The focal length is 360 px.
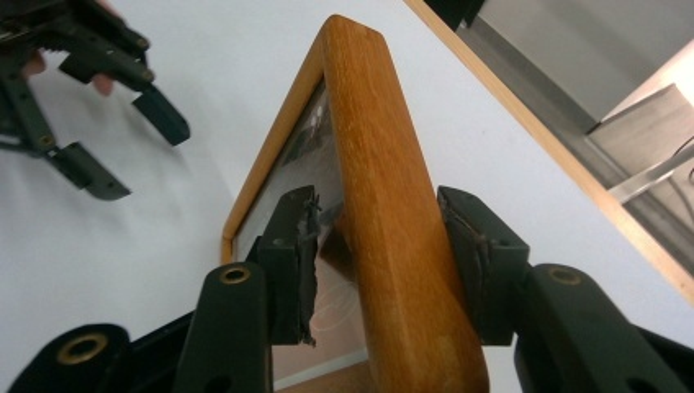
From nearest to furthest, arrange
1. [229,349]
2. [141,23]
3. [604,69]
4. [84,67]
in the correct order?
[229,349] < [84,67] < [141,23] < [604,69]

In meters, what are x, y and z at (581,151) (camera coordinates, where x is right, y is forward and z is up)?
(0.994, 1.491, 0.188)

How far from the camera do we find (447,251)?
81 millimetres

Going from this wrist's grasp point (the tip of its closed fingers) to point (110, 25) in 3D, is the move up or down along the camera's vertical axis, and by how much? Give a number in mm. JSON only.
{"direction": "up", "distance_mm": 111}

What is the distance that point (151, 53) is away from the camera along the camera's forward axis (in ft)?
1.040

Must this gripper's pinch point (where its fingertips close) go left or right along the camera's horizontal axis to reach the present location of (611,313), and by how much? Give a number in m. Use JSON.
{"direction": "right", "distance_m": 0.036}

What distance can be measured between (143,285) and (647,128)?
2170mm

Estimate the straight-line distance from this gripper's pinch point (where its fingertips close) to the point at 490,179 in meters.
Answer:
0.254

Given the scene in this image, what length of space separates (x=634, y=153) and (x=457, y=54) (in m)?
1.601

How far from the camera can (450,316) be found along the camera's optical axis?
0.235 feet

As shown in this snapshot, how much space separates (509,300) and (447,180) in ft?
0.836

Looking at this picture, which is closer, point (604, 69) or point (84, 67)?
point (84, 67)

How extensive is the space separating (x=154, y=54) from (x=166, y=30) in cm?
3.6

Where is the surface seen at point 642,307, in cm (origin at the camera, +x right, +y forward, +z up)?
(24.4, 29.1, -9.2)

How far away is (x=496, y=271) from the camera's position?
7.2cm

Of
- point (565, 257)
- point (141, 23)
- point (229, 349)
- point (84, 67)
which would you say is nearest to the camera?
point (229, 349)

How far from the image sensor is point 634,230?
0.352 m

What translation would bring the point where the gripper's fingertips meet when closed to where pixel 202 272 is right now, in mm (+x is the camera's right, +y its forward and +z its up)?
(-102, 117, -43)

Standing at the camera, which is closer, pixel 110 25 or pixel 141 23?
pixel 110 25

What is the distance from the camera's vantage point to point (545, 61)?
5.199 ft

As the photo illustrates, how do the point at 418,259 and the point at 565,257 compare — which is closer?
the point at 418,259

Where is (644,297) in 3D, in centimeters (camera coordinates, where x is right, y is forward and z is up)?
(25.1, 29.7, -8.5)

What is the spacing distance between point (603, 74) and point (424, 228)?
1.753 meters

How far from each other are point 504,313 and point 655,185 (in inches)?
76.81

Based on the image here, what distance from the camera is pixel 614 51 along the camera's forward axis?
1.354m

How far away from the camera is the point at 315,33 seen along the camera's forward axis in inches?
15.22

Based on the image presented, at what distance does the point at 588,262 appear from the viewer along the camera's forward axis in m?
0.303
